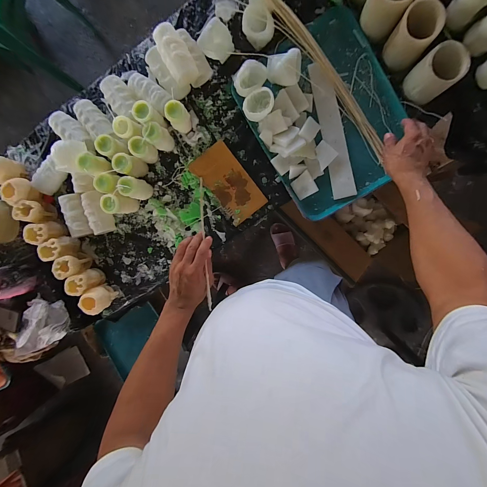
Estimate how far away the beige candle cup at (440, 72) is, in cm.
56.4
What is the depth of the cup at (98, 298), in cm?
72.8
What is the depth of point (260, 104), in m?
0.610
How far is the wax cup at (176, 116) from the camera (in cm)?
65.0
